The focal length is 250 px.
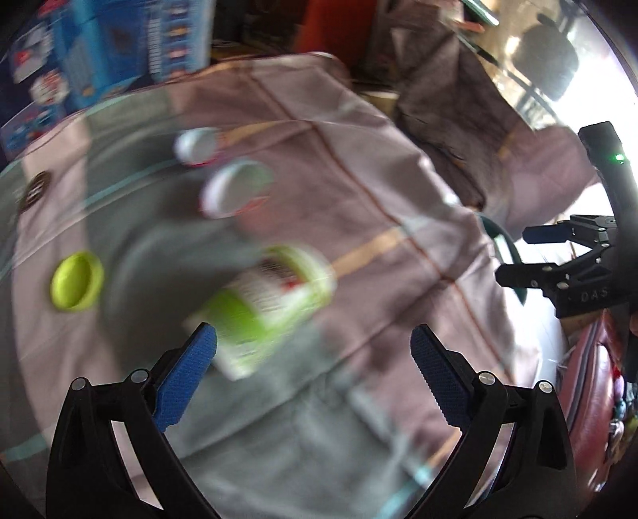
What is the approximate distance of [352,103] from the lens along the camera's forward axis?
324 mm

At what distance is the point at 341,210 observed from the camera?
25.2cm

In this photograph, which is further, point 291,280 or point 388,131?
point 388,131

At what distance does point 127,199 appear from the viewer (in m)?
0.200

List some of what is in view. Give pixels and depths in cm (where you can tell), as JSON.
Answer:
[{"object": "green-labelled bottle", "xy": [275, 307], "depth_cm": 14.0}, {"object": "green lid", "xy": [76, 285]}, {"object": "pink tablecloth", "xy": [359, 223], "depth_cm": 24.8}]

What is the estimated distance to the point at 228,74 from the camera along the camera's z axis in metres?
0.316

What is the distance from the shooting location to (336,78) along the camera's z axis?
387 millimetres

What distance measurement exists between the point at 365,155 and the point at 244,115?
18.1 cm

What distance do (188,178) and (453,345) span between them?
1.061 feet

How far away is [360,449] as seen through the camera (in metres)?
0.143

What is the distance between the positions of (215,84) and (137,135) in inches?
6.21

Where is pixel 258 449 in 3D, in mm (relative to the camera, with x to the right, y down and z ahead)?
(-37, 132, 130)

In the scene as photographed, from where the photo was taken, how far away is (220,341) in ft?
0.399

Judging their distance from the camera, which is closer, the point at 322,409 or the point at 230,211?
the point at 322,409

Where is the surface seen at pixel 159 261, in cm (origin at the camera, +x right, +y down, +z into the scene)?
(-12.9, 0.1, 18.0)

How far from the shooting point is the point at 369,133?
29.2 centimetres

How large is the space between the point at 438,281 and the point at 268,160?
0.232 metres

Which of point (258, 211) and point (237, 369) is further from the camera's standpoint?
point (258, 211)
